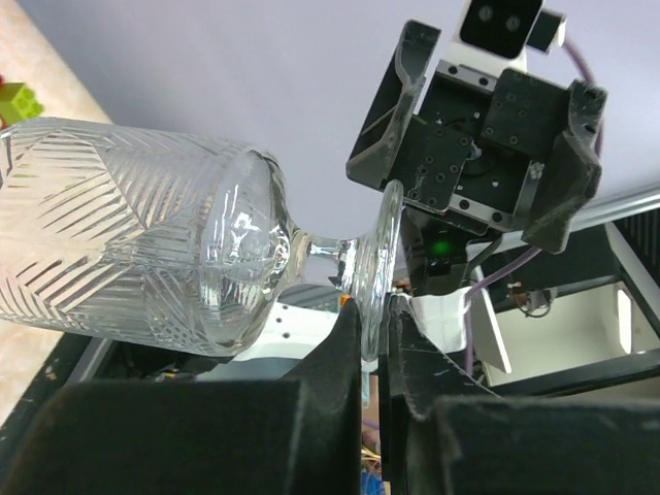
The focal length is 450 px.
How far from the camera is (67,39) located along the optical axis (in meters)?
0.63

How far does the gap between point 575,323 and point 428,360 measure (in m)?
4.78

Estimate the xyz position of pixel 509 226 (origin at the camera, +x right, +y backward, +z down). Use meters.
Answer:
(0.103, -0.245, -0.012)

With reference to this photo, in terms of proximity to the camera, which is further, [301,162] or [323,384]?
[301,162]

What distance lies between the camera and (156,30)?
613 millimetres

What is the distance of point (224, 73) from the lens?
2.113ft

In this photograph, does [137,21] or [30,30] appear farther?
[137,21]

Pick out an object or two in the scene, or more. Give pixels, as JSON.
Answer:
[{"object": "wine glass", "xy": [130, 253]}]

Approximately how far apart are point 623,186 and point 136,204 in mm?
801

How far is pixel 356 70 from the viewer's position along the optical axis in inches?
24.52

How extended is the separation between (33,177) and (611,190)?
813 mm

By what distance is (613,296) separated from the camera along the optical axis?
4096 millimetres

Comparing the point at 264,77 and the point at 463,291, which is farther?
the point at 264,77

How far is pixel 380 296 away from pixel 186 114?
64.2cm

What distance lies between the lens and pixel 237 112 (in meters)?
0.68

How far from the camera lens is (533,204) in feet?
0.73

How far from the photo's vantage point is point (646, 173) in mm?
686

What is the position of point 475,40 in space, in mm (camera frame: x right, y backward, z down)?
(93, -274, -131)
